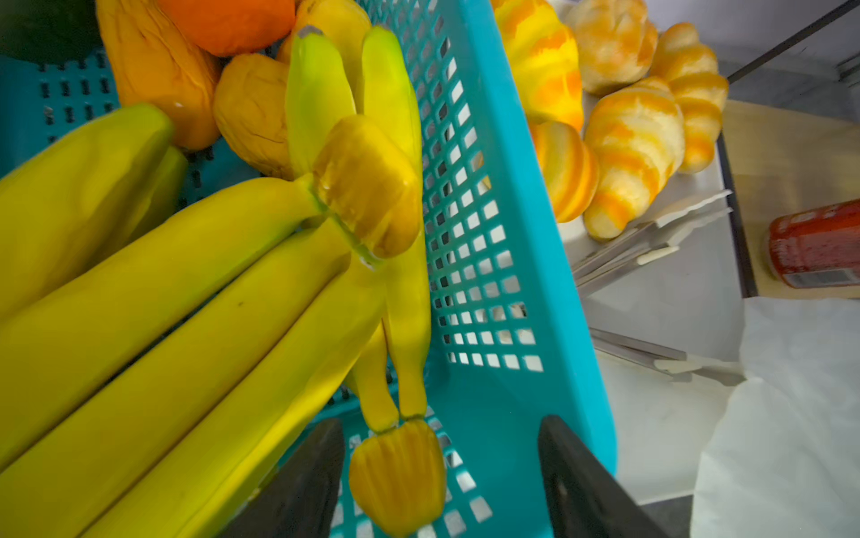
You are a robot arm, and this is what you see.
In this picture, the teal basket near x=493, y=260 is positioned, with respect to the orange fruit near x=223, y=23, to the right.
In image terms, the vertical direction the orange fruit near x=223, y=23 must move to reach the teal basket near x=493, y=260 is down.
